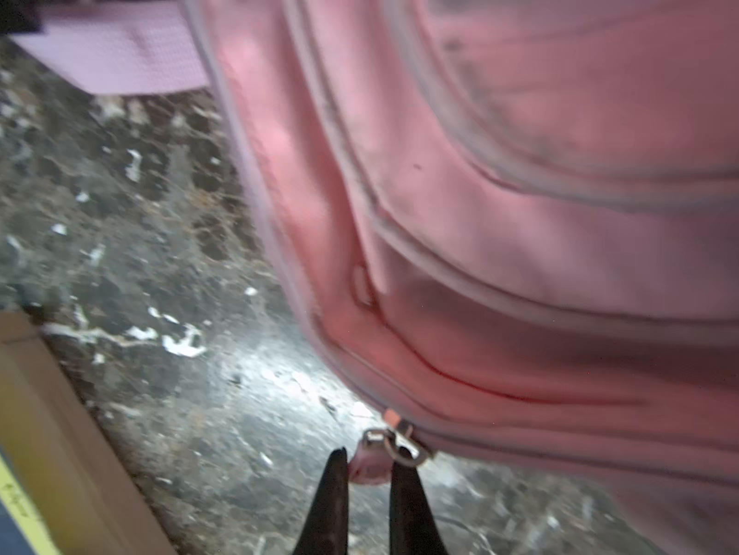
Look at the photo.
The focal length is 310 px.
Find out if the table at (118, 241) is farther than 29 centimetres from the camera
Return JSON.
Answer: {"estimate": false}
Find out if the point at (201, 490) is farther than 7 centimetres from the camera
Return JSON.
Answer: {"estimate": true}
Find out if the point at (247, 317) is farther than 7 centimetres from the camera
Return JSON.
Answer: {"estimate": true}
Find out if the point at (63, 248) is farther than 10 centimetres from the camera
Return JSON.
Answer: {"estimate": true}
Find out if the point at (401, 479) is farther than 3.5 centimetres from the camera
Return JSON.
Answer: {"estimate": true}
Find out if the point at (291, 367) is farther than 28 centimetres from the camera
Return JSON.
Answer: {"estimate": false}
